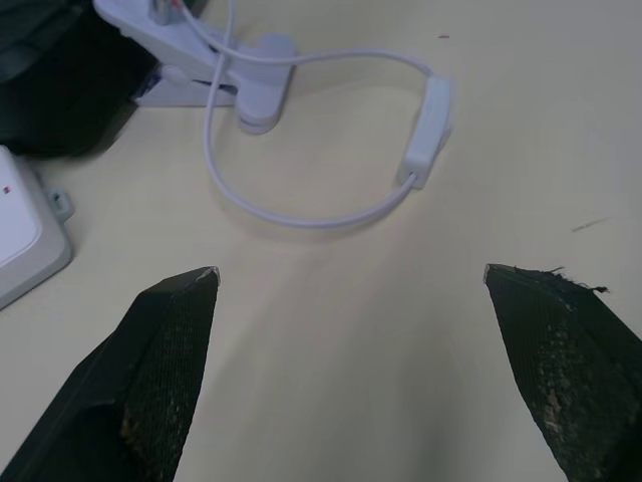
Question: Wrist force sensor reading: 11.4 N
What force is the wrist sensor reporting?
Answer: 11.4 N

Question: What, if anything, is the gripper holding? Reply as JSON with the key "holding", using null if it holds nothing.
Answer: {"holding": null}

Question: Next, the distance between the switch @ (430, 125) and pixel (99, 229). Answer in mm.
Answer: About 188mm

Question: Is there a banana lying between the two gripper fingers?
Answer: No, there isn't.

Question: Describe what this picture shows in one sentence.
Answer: Two dark, worn gripper fingers are spread open over a pale surface, with a looped white cord, a white clip-like piece, a dark object and part of a white device beyond them.

